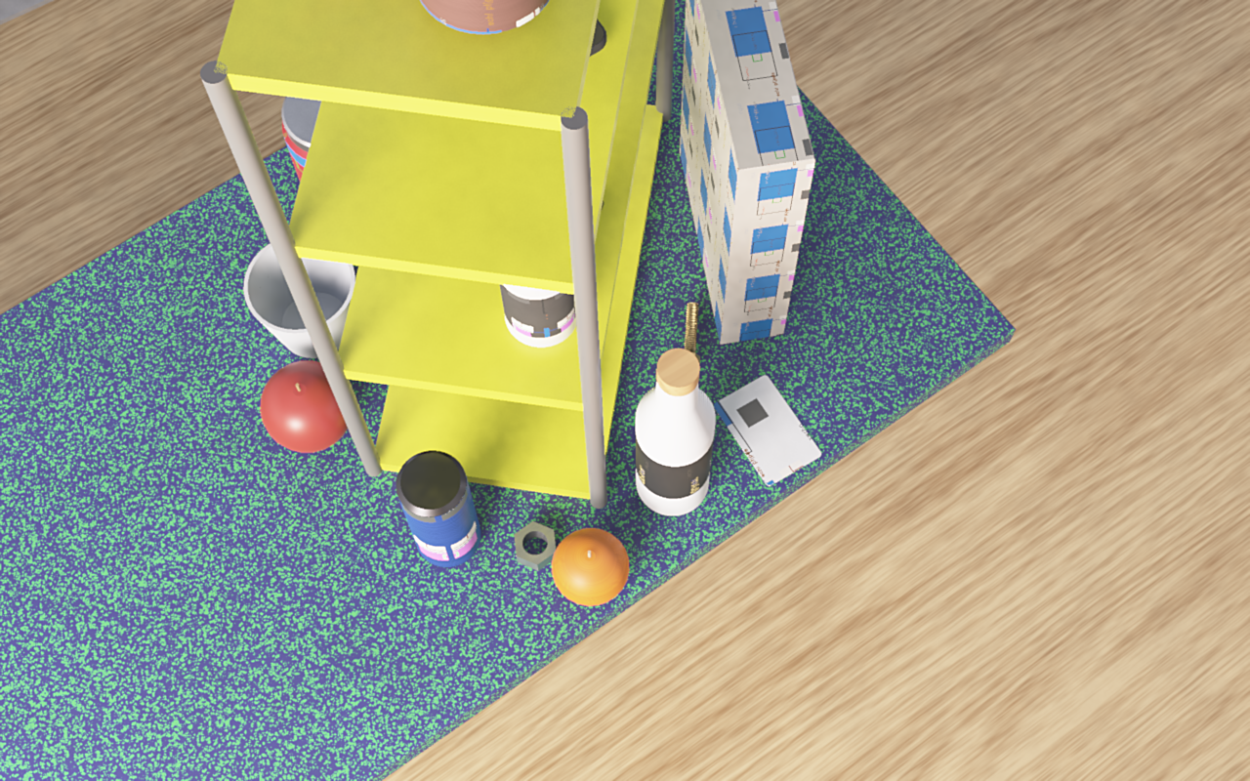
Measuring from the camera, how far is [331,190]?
1073 mm

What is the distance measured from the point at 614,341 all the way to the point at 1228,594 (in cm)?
103.5

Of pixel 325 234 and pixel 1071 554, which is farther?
pixel 1071 554

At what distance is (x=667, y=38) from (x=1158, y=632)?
1072 mm

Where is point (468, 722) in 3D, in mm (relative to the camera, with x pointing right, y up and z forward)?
(-188, -398, 2044)

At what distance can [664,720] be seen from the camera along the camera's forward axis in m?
2.04

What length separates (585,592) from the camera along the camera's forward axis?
4.362 ft

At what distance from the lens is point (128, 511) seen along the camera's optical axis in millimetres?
1406

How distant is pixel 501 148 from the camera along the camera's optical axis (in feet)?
3.56

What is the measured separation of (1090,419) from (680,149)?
89.6cm

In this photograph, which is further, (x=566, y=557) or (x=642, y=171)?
(x=642, y=171)

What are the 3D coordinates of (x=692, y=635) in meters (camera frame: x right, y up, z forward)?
(0.083, -0.298, 2.084)

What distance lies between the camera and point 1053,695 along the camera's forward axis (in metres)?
2.05

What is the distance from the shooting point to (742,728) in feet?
6.69

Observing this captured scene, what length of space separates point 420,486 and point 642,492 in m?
0.20

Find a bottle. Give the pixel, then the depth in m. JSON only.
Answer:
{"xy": [674, 437], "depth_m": 1.260}

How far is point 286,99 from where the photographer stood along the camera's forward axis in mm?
1389

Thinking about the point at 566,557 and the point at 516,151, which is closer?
the point at 516,151

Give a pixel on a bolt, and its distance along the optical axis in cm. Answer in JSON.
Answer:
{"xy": [691, 329], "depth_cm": 145.4}
